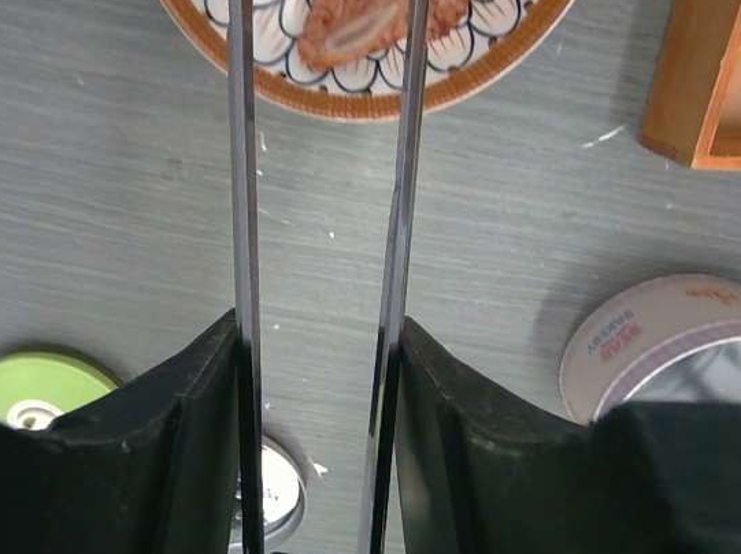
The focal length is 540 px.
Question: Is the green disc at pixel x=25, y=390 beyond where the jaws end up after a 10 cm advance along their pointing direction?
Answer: No

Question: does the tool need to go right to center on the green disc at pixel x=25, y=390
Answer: No

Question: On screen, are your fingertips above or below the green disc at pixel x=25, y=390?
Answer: Above

